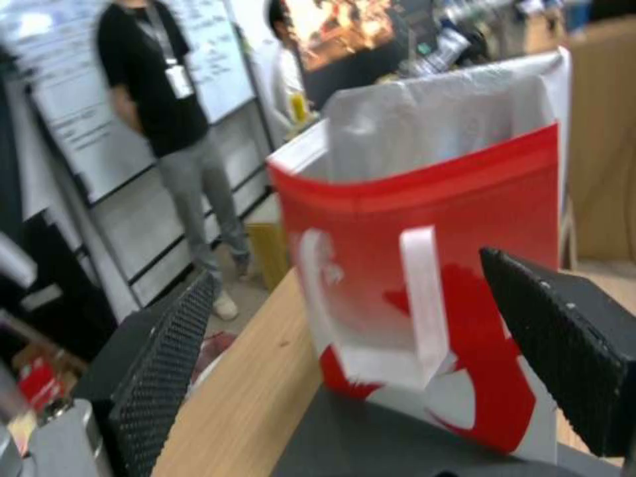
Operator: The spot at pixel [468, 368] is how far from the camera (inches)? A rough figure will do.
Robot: Looks like 13 in.
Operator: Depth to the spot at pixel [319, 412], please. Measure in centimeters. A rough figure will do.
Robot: 48 cm from the camera.
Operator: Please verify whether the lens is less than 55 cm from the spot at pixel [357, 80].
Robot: No.
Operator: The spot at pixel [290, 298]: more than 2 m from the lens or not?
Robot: No.
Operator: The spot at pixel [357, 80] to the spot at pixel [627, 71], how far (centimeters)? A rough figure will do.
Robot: Approximately 86 cm.
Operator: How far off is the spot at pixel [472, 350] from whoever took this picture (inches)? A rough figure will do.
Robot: 13 in from the camera.
